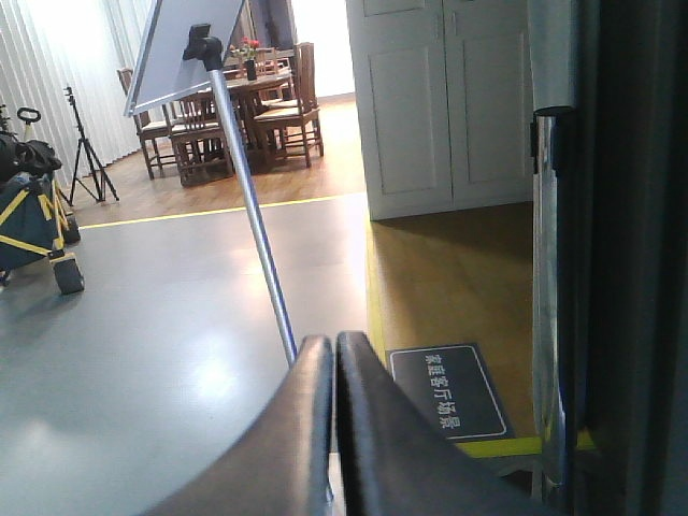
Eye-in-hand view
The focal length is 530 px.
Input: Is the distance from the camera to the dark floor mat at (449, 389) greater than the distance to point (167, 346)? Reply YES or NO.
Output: NO
